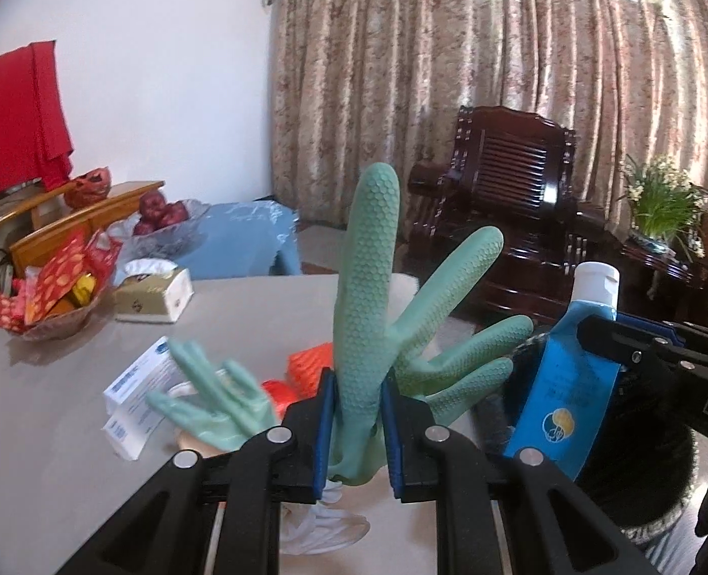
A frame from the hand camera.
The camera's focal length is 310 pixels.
Between pixel (129, 244) and pixel (406, 49), the one lying at greater depth is pixel (406, 49).
From the camera's viewpoint, the closer of pixel (268, 91) and pixel (191, 124) is pixel (191, 124).
From the lens, pixel (262, 140) is about 2.30 meters away.
